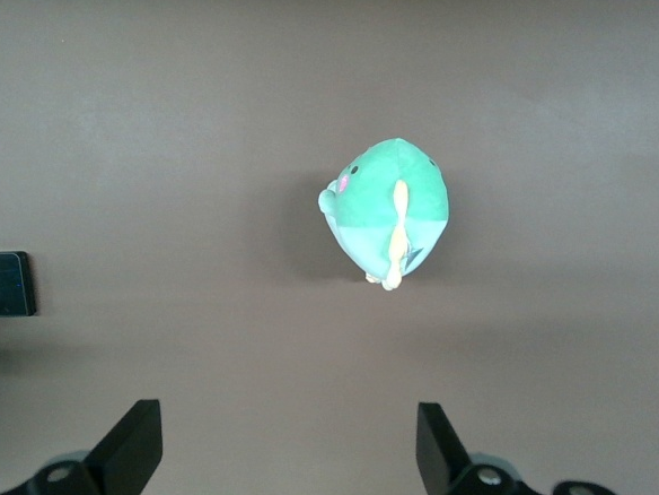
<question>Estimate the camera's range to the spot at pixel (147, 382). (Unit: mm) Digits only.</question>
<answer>573</answer>
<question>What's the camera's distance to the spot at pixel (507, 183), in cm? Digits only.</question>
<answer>53.9</answer>
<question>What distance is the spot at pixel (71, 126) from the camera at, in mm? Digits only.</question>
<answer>529</answer>
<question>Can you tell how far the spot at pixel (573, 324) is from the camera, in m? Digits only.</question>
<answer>0.562</answer>
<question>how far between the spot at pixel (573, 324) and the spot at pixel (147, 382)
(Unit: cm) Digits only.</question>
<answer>56.3</answer>
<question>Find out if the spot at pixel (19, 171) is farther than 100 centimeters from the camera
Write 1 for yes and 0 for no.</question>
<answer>0</answer>
